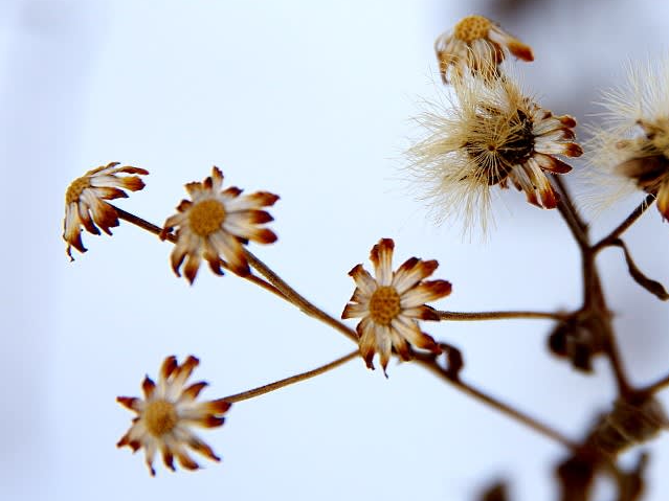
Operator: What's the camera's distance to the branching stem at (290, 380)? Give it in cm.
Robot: 11.9 centimeters.
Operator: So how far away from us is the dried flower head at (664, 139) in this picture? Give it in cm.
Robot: 12.3 centimeters.
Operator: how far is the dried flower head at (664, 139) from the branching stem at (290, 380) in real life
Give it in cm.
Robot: 4.0 centimeters.
